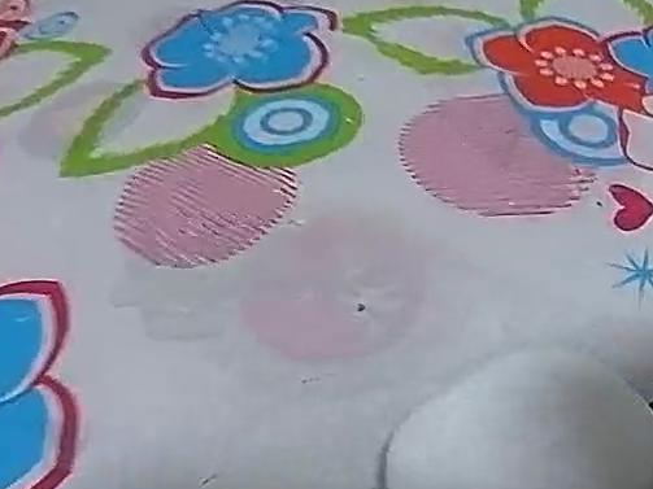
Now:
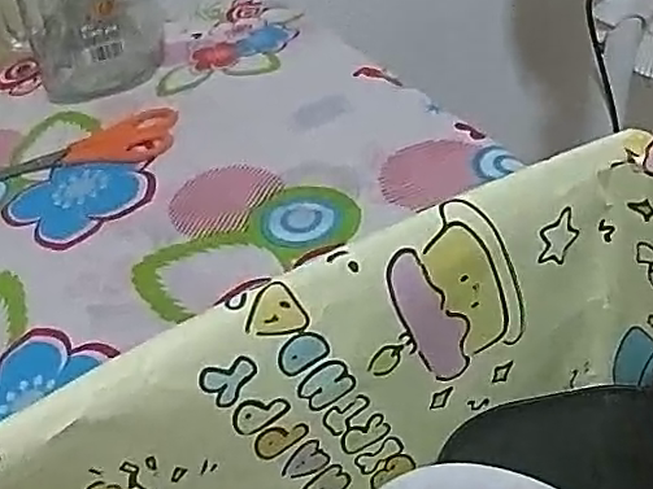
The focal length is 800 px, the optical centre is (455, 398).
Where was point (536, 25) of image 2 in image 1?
out of view
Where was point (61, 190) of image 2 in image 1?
out of view
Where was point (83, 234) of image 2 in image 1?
out of view
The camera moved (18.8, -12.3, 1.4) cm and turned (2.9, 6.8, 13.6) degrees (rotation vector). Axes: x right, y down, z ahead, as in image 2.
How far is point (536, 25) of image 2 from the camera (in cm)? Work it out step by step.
Match in image 1: out of view, so can't triangulate
Depth ≈ 75.7 cm
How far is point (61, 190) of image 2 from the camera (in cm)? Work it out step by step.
Match in image 1: out of view, so can't triangulate
Depth ≈ 35.9 cm
